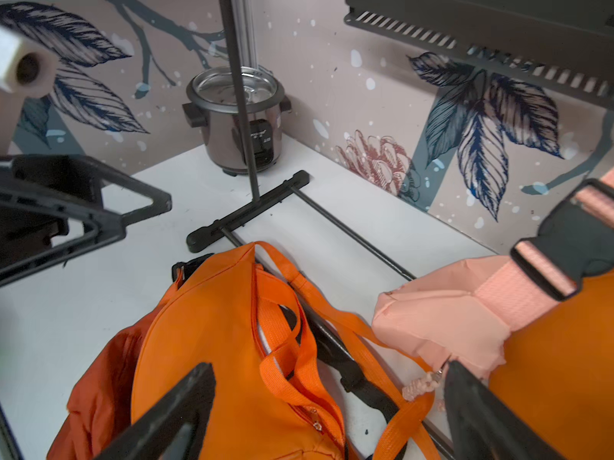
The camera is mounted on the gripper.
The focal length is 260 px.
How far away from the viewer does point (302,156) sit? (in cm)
Estimated at 74.0 cm.
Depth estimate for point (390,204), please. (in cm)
I'd say 62.9 cm.
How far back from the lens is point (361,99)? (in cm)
62.3 cm.
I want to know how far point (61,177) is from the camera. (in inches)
Roughly 8.6 in from the viewpoint.
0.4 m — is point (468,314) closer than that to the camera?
Yes.
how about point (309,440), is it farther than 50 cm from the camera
No.
